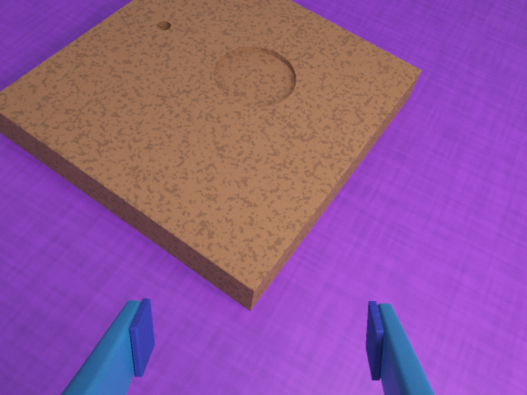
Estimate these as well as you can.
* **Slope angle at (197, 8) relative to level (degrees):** 0
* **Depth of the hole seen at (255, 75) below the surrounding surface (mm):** 5
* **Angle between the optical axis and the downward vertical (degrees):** 32
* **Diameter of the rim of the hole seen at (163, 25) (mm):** 9
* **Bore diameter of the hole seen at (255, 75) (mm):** 52
